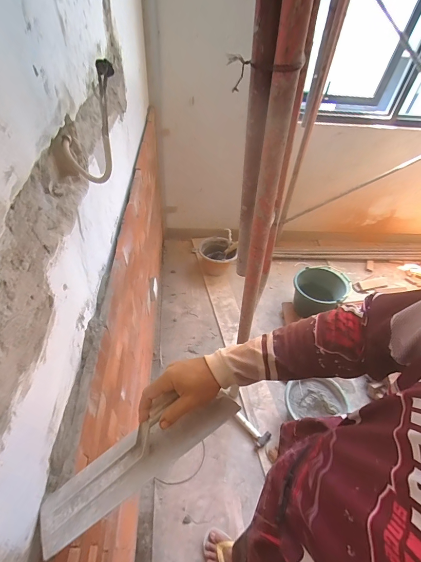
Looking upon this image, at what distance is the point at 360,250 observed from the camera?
7.183 ft

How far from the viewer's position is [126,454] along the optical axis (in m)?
0.430

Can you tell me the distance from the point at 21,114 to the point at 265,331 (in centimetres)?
150.1

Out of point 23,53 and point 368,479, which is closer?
point 368,479

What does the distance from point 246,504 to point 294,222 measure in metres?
1.639

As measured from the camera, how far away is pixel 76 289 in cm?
54.0

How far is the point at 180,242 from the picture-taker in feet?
6.775

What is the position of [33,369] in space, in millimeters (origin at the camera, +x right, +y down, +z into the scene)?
(-237, 118, 385)

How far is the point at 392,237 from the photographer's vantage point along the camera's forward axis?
87.23 inches

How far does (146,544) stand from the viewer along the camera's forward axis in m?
1.015

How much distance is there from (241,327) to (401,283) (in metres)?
1.573

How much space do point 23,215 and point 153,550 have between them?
1215 mm

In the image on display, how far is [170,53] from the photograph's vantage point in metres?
1.284

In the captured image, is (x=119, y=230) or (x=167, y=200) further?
(x=167, y=200)

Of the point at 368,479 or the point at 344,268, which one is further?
the point at 344,268

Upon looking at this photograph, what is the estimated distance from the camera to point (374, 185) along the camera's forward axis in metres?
1.822

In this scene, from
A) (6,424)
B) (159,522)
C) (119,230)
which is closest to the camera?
(6,424)

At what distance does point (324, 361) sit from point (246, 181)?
0.407 metres

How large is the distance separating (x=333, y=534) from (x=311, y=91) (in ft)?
5.481

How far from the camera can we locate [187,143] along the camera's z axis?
5.396 feet

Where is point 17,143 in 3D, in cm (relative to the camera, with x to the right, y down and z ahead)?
(-23.0, -16.5, 34.4)

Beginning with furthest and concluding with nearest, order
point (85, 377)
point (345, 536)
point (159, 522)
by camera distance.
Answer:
point (159, 522), point (85, 377), point (345, 536)

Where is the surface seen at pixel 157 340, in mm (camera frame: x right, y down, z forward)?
(-287, 323, 1568)
